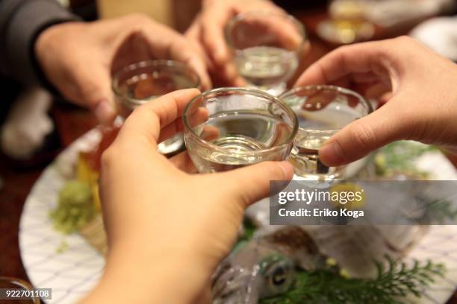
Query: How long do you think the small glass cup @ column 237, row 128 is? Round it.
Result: 6 cm or so.
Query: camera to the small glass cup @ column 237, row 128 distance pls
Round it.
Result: It's about 38 cm away.
